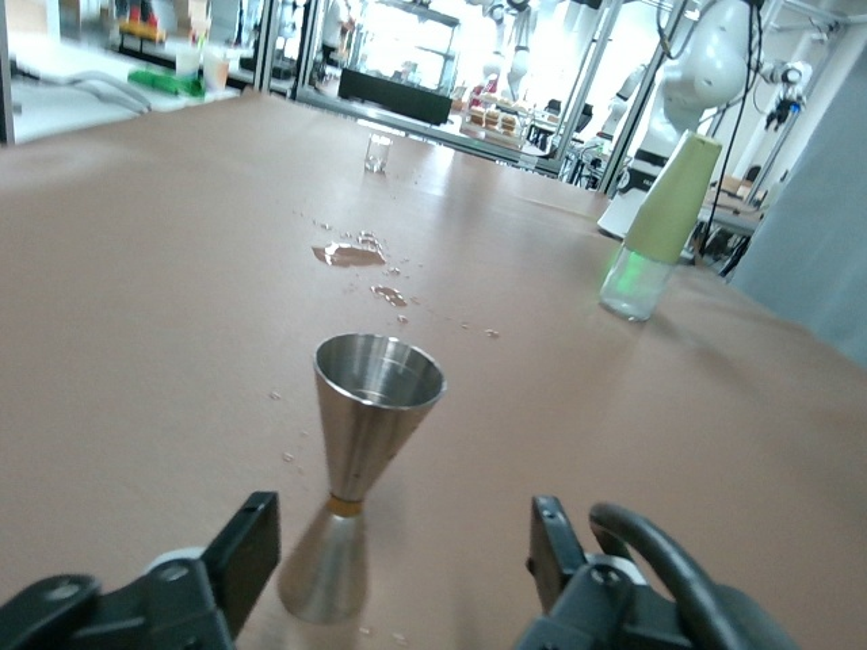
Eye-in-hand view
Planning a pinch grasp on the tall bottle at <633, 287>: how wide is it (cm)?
About 6.7 centimeters, judging by the image.
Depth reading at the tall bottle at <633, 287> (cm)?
Approximately 67.7 centimeters.
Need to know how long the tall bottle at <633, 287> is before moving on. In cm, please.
Probably 23.1 centimeters.
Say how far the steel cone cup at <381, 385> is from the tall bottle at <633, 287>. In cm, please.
Close to 55.3 centimeters.
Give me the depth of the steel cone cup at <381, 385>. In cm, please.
Estimated at 20.2 centimeters.
